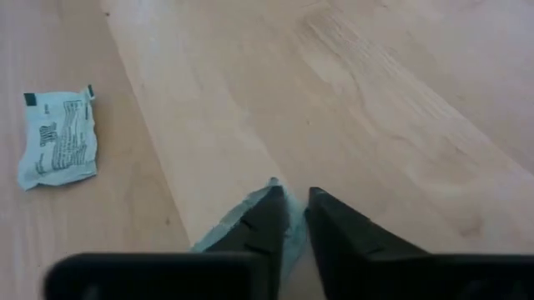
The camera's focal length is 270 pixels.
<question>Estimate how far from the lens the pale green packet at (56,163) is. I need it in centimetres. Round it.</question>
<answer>12 centimetres</answer>
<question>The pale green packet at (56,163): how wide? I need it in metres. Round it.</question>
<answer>0.03 metres</answer>
